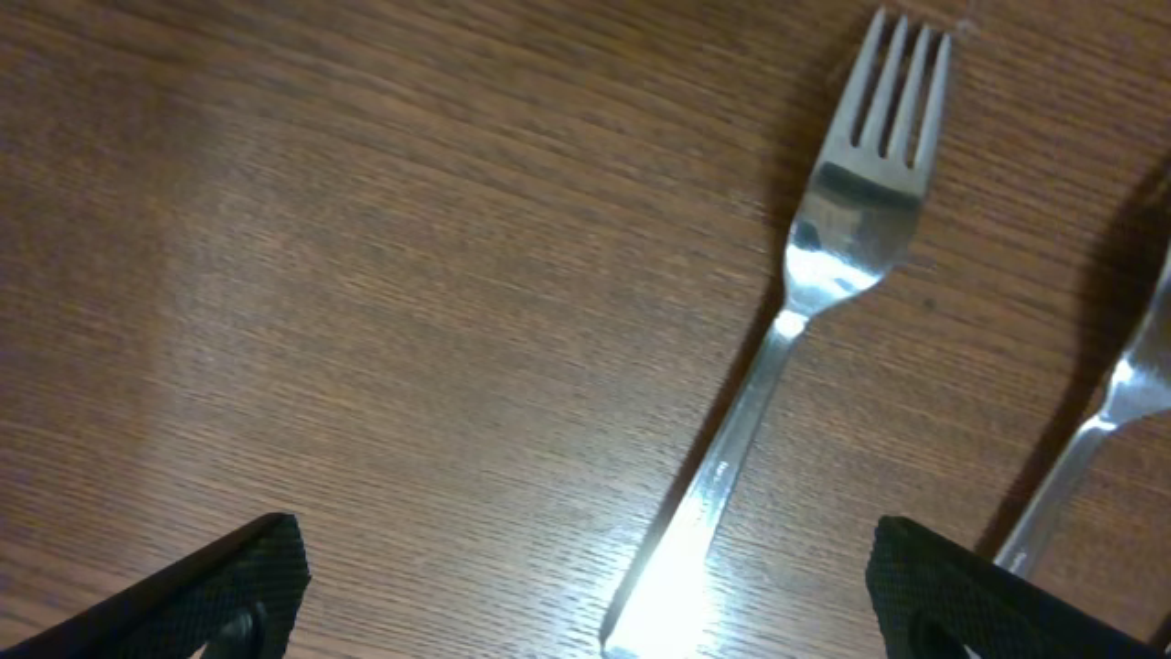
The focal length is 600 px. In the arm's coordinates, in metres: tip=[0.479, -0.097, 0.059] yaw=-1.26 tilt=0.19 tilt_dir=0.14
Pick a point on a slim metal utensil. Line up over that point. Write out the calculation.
Slim metal utensil: pixel (1140, 378)
Where the gripper would land: (573, 397)
Error right in the picture ≈ 0.139 m
Error up in the picture ≈ 0.011 m
Picture right, in the arm's axes = (cos(yaw), sin(yaw)) = (cos(-1.26), sin(-1.26)) = (0.306, -0.952)
Picture up, in the arm's axes = (-sin(yaw), cos(yaw)) = (0.952, 0.306)
Move = error right × picture right + error up × picture up = 0.139 × (0.306, -0.952) + 0.011 × (0.952, 0.306) = (0.053, -0.129) m
New position = tip + move = (0.479, -0.097) + (0.053, -0.129) = (0.532, -0.226) m
Length of the move = √(0.053² + (-0.129)²) = 0.139 m
Lined up before moving (within 0.02 m)? 0.139 ≥ 0.02, so no
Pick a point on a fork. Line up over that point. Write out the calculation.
Fork: pixel (855, 220)
Where the gripper would land: (573, 397)
Error right in the picture ≈ 0.062 m
Error up in the picture ≈ 0.048 m
Picture right, in the arm's axes = (cos(yaw), sin(yaw)) = (cos(-1.26), sin(-1.26)) = (0.306, -0.952)
Picture up, in the arm's axes = (-sin(yaw), cos(yaw)) = (0.952, 0.306)
Move = error right × picture right + error up × picture up = 0.062 × (0.306, -0.952) + 0.048 × (0.952, 0.306) = (0.065, -0.044) m
New position = tip + move = (0.479, -0.097) + (0.065, -0.044) = (0.544, -0.141) m
Length of the move = √(0.065² + (-0.044)²) = 0.078 m
Lined up before moving (within 0.02 m)? 0.078 ≥ 0.02, so no
